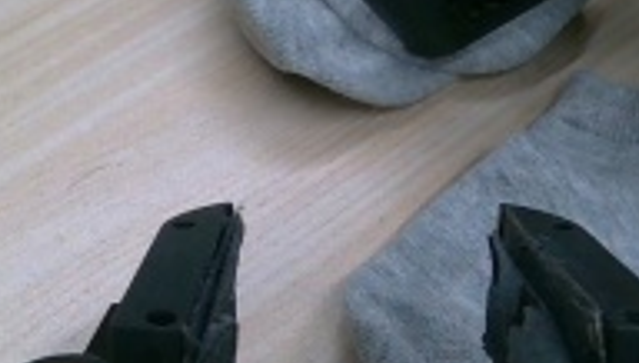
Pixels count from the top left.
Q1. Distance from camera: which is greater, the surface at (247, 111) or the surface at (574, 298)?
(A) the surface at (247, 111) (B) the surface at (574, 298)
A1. A

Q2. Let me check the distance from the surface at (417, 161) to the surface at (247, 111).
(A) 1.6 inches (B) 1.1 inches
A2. A

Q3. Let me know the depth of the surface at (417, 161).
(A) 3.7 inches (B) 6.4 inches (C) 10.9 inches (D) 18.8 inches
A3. B

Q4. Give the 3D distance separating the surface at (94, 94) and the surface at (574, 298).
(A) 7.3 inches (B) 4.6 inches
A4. B

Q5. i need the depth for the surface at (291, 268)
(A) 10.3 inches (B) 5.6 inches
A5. B

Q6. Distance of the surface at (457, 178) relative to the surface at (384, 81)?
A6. 1.1 inches

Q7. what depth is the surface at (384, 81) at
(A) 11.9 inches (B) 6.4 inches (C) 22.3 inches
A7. B

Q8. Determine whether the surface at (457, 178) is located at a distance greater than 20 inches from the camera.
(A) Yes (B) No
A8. B

